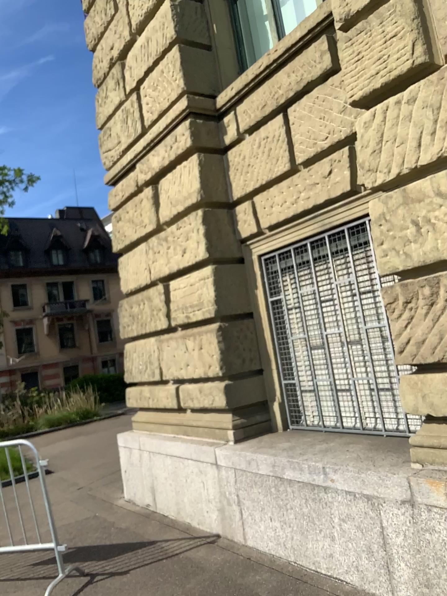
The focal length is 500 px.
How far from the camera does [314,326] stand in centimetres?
408

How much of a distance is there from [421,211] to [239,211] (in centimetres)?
201

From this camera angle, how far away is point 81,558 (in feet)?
13.3

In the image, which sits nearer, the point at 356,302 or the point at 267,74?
the point at 356,302

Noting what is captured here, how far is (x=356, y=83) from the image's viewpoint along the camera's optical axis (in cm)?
290

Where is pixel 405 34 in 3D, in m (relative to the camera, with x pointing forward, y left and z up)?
(2.63, -0.96, 1.35)

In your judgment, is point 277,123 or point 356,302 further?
point 277,123

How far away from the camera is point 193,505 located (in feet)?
13.7

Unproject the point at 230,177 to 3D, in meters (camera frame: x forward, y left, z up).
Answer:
(4.39, -0.07, 1.00)

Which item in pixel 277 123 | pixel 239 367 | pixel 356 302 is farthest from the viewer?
pixel 239 367

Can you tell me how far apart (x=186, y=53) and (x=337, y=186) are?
2154 mm

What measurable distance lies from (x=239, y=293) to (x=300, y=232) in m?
0.83

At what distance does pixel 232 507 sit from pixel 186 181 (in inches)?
109

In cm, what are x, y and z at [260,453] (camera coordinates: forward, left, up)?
(363, -28, -118)

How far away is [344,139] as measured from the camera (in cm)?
335

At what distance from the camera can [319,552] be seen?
10.2ft

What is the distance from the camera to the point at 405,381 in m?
2.70

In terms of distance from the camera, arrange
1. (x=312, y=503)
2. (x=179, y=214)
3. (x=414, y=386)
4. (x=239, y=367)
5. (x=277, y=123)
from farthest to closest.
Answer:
(x=179, y=214) > (x=239, y=367) > (x=277, y=123) > (x=312, y=503) > (x=414, y=386)

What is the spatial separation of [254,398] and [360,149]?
2.30m

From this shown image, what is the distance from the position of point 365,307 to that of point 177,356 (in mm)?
1867

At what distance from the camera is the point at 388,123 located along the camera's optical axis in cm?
275

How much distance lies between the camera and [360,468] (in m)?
2.87

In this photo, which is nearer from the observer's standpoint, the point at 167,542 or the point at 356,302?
the point at 356,302
